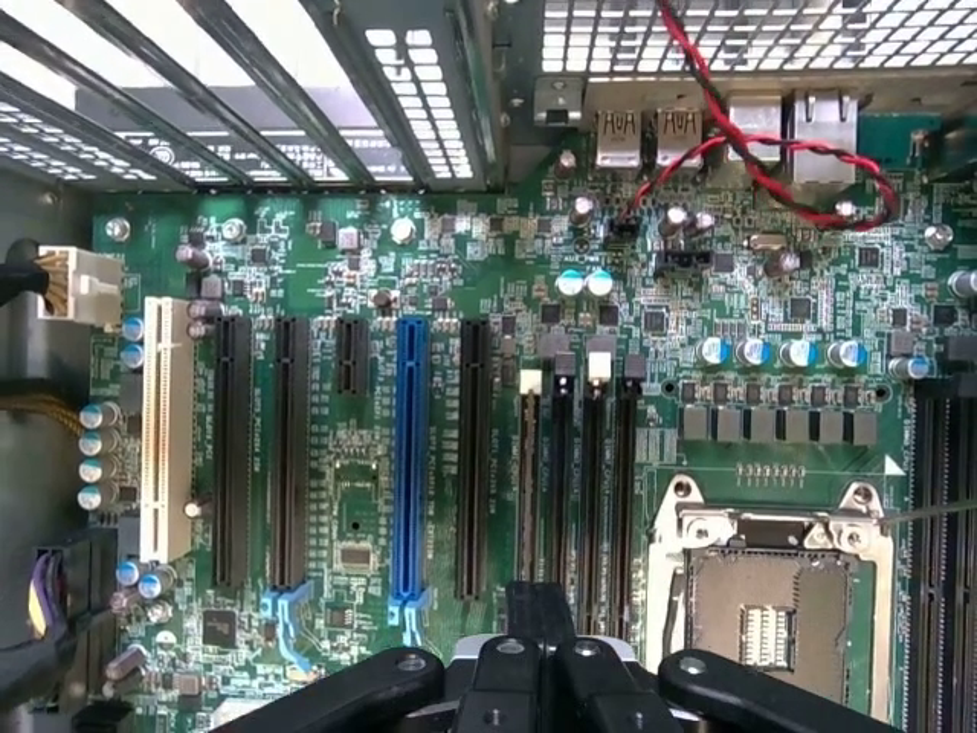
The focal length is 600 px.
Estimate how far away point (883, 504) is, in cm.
19.1
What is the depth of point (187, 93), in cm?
13.3
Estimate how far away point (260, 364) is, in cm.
20.5
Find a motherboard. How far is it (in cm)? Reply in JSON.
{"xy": [460, 460], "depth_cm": 19.2}
